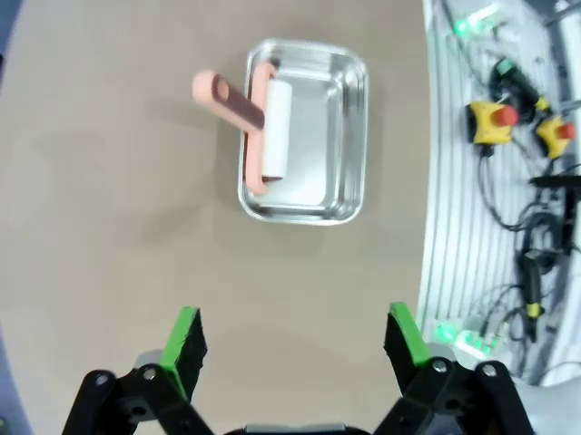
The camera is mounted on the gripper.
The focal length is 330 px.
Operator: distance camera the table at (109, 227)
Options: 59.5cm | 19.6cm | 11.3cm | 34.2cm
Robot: 34.2cm
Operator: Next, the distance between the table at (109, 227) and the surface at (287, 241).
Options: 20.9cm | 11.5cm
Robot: 20.9cm
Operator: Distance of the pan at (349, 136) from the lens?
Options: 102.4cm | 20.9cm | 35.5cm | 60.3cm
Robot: 35.5cm
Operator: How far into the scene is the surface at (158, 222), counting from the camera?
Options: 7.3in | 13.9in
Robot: 13.9in
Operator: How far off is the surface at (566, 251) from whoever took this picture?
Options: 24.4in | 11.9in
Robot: 24.4in
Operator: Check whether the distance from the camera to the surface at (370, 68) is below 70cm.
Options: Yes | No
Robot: Yes
